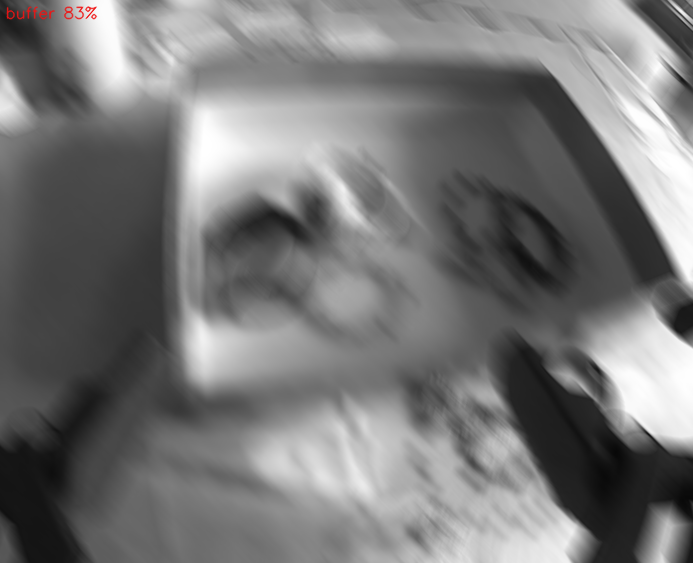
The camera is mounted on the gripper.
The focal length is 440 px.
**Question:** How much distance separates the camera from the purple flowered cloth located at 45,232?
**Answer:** Approx. 242 mm.

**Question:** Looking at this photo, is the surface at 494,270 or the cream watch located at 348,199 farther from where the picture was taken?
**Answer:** The surface at 494,270.

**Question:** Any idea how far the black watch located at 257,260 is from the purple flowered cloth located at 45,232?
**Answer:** Approx. 147 mm.

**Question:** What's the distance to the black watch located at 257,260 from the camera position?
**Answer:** Approx. 259 mm.

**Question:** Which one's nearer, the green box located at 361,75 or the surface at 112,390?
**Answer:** The surface at 112,390.

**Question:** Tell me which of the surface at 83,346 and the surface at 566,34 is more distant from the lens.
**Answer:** The surface at 566,34.

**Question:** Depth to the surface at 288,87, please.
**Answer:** Approx. 274 mm.

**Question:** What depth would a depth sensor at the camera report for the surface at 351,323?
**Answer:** Approx. 250 mm.

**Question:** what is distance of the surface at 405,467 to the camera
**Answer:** Approx. 217 mm.

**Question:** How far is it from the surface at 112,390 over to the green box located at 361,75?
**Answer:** Approx. 261 mm.

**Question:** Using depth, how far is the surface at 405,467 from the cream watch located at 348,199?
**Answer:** Approx. 150 mm.

